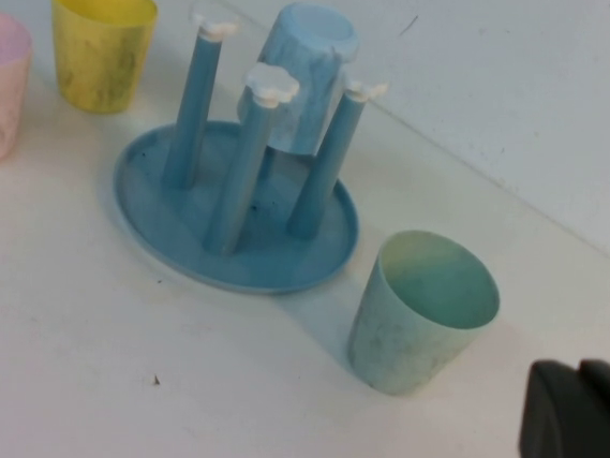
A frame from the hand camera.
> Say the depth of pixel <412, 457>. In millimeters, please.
Roughly 386 millimeters.
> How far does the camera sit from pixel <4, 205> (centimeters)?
About 42.9 centimeters from the camera.
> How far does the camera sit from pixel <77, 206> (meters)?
Close to 0.448 meters.
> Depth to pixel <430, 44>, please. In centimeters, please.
Pixel <430, 44> sits about 62.8 centimeters away.
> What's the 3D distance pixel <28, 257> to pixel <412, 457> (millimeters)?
My estimate is 262 millimeters.
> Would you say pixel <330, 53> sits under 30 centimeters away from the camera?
No.
